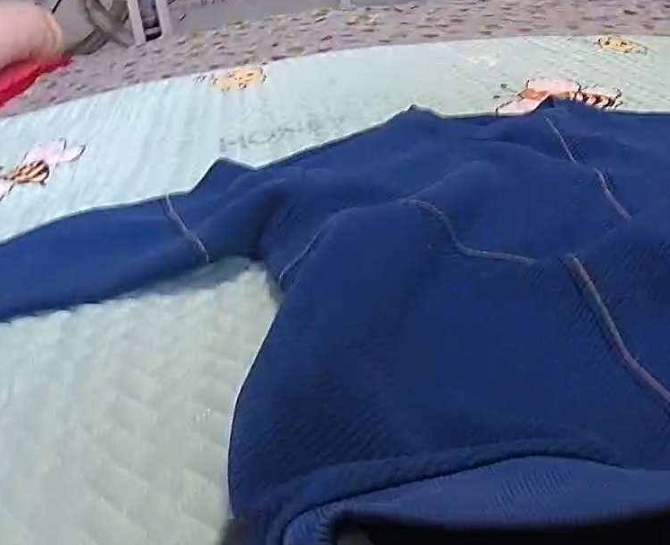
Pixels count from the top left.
how far away is the pale green quilted bed at (31, 445) from the camera in this shot
Measure in cm. Not visible? Then just say "n/a". 25.0 cm
